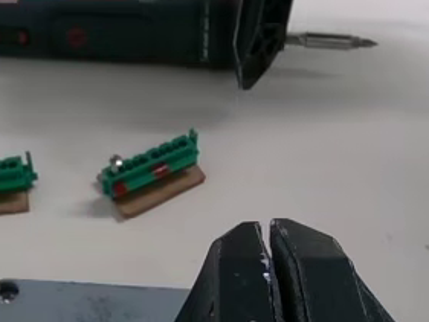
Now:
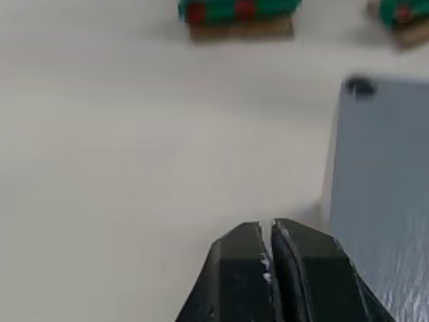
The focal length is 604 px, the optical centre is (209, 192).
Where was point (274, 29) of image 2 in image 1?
[10, 205]
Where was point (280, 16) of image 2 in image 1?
[16, 192]
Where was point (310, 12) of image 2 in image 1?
[45, 188]
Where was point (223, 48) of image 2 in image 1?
out of view
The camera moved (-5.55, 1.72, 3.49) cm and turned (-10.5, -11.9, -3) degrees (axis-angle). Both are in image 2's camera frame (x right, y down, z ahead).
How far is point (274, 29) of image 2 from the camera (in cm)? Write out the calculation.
In image 1: (10, 205)
Lens distortion: small
Without the rotation = (10, 205) rotated by (10.5, 11.9, 3) degrees = (143, 88)
Disparity in x = 143 − 274 = -131 px
Pixels from centre = 143 − 209 = -66 px
Depth = (focal length × move right − pixels from centre × move ahead) ÷ disparity = (604 × (-5.55) − (-66) × 3.49) ÷ (-131) = (-3352.2 − (-230.34)) ÷ (-131) = -3121.86 ÷ (-131) = 23.8 cm
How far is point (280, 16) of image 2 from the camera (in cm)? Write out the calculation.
In image 1: (16, 192)
Lens distortion: small
Without the rotation = (16, 192) rotated by (10.5, 11.9, 3) degrees = (149, 75)
Disparity in x = 149 − 280 = -131 px
Pixels from centre = 149 − 209 = -60 px
Depth = (focal length × move right − pixels from centre × move ahead) ÷ disparity = (604 × (-5.55) − (-60) × 3.49) ÷ (-131) = (-3352.2 − (-209.4)) ÷ (-131) = -3142.8 ÷ (-131) = 24.0 cm
